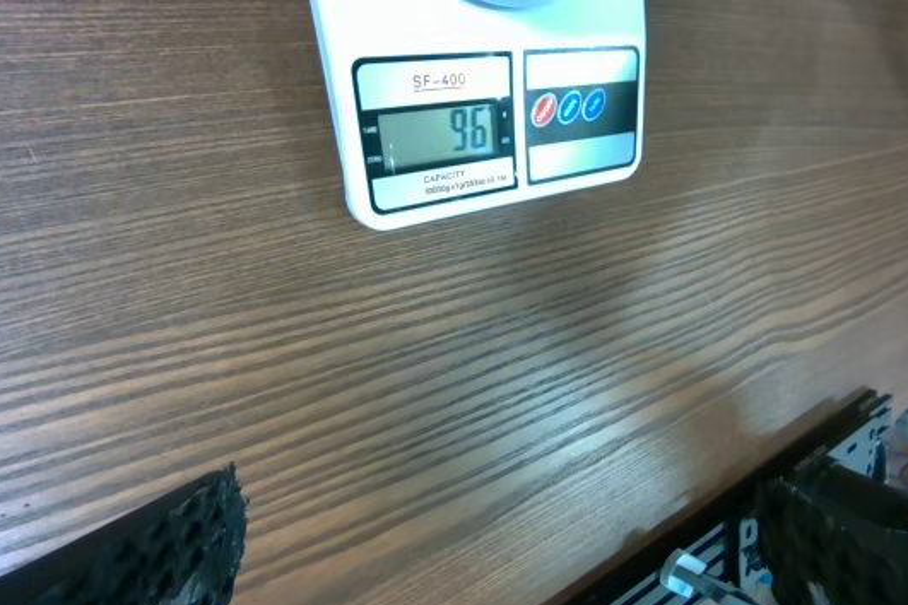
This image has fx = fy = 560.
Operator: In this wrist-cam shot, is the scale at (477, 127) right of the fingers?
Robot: No.
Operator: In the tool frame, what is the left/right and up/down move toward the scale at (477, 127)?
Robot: Left: 0.015 m / up: 0.040 m.
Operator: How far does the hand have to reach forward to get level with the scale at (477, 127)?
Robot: 0.161 m.
